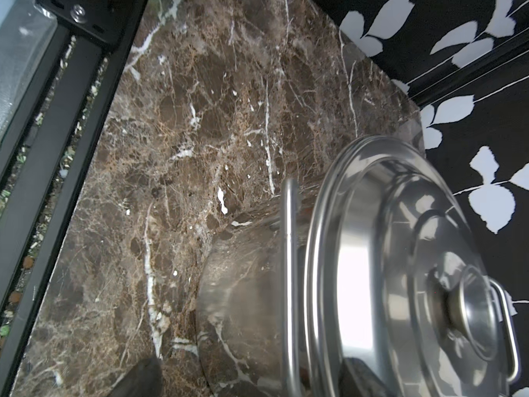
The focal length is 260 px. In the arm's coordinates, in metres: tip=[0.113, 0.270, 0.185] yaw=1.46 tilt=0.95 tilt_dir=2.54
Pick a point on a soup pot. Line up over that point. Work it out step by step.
Soup pot: pixel (352, 308)
Spot straight below the gripper: (140, 336)
Error right in the picture: about 0.061 m
Error up in the picture: about 0.021 m
Picture right, in the arm's axes = (cos(yaw), sin(yaw)) = (cos(1.46), sin(1.46)) = (0.111, 0.994)
Picture up, in the arm's axes = (-sin(yaw), cos(yaw)) = (-0.994, 0.111)
Move = error right * picture right + error up * picture up = 0.061 * (0.111, 0.994) + 0.021 * (-0.994, 0.111) = (-0.014, 0.063) m
New position = tip + move = (0.113, 0.270) + (-0.014, 0.063) = (0.099, 0.333) m
Length of the move = sqrt((-0.014)^2 + 0.063^2) = 0.065 m
Lined up to begin with (within 0.02 m)? 0.065 >= 0.02, so no
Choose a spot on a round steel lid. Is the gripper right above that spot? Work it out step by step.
Round steel lid: pixel (399, 310)
Spot straight below the gripper: (140, 336)
Error right in the picture: about 0.094 m
Error up in the picture: about 0.021 m
Picture right, in the arm's axes = (cos(yaw), sin(yaw)) = (cos(1.46), sin(1.46)) = (0.111, 0.994)
Picture up, in the arm's axes = (-sin(yaw), cos(yaw)) = (-0.994, 0.111)
Move = error right * picture right + error up * picture up = 0.094 * (0.111, 0.994) + 0.021 * (-0.994, 0.111) = (-0.010, 0.096) m
New position = tip + move = (0.113, 0.270) + (-0.010, 0.096) = (0.103, 0.366) m
Length of the move = sqrt((-0.010)^2 + 0.096^2) = 0.097 m
Lined up (within 0.02 m)? 0.097 >= 0.02, so no
